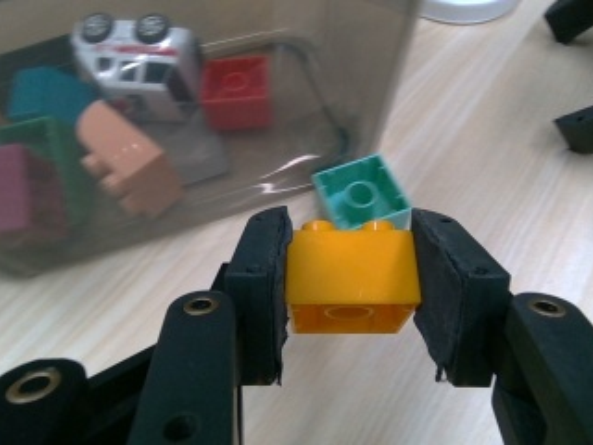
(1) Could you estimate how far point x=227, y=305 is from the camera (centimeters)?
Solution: ~7.0 cm
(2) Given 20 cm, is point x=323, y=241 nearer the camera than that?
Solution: yes
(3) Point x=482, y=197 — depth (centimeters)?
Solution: ~18.8 cm
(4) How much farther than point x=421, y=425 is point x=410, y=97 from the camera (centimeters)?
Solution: ~8.2 cm
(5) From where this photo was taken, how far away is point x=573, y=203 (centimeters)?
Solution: ~18.2 cm
